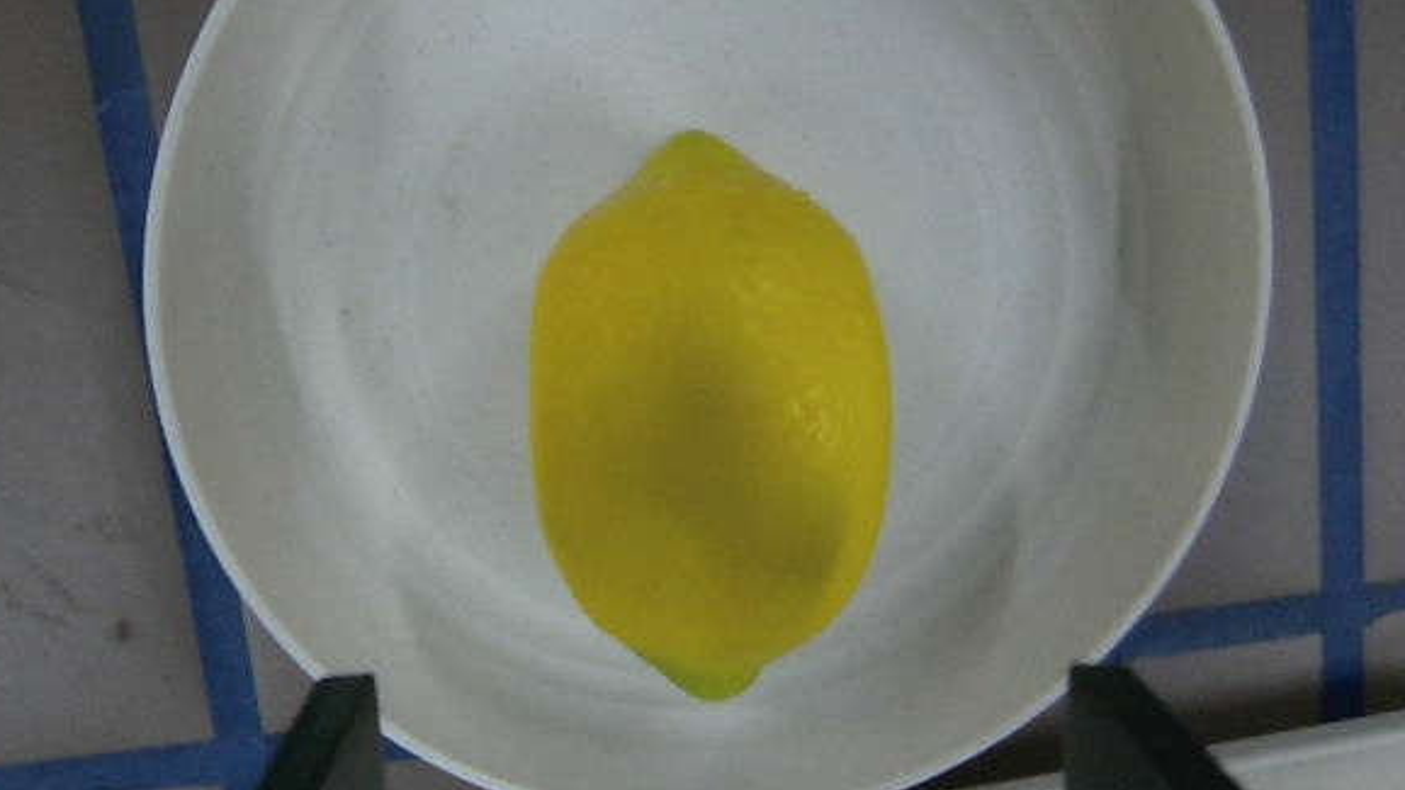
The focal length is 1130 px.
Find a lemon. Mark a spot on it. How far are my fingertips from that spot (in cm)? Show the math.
Where the fingertips would meet: pixel (715, 693), depth: about 16.0 cm
Lemon: pixel (711, 385), depth: about 16.3 cm
Ahead = object depth - fingertip depth = 16.3 - 16.0 = 0.3 cm
Right of the fingertips: about 0.0 cm
Down from the fingertips: about -4.3 cm
Total distance = sqrt(ahead^2 + right^2 + down^2) = sqrt(0.3^2 + 0.0^2 + (-4.3)^2) = 4.3 cm
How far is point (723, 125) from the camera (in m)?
0.214
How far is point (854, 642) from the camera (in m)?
0.229
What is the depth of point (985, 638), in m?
0.223
